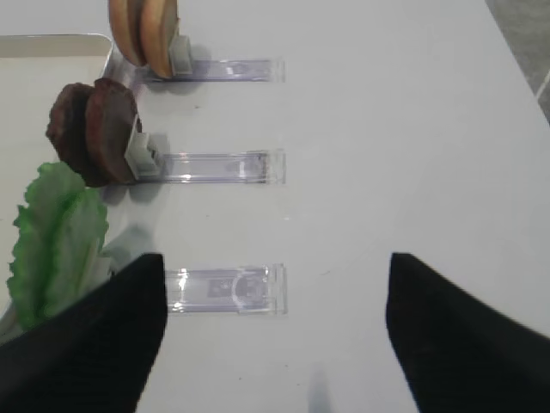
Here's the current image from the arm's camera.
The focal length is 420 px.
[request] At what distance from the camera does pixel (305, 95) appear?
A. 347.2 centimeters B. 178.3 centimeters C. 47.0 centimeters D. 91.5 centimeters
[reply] C.
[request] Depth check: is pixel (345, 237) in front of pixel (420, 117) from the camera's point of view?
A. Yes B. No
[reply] A.
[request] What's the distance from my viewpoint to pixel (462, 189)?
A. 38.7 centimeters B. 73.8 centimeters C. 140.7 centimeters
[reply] A.
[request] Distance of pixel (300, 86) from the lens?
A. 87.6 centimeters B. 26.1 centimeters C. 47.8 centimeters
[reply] C.
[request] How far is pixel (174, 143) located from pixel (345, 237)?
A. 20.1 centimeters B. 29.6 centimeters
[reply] A.
